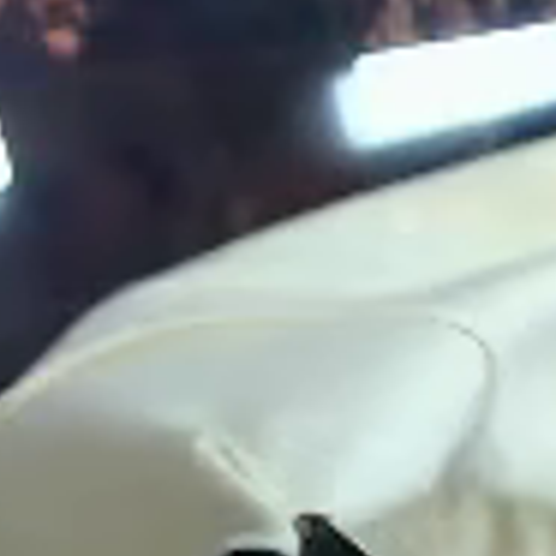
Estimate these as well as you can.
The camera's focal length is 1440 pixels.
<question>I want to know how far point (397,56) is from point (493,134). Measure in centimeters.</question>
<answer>It comes to 5.9 centimeters.</answer>
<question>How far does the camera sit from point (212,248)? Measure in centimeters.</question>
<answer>It's roughly 50.5 centimeters from the lens.</answer>
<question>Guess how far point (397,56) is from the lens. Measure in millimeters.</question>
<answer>Looks like 584 millimeters.</answer>
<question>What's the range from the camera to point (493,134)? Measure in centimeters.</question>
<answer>That's 61.3 centimeters.</answer>
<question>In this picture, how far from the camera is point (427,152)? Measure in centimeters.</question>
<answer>Close to 58.5 centimeters.</answer>
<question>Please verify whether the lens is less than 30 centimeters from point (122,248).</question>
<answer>no</answer>
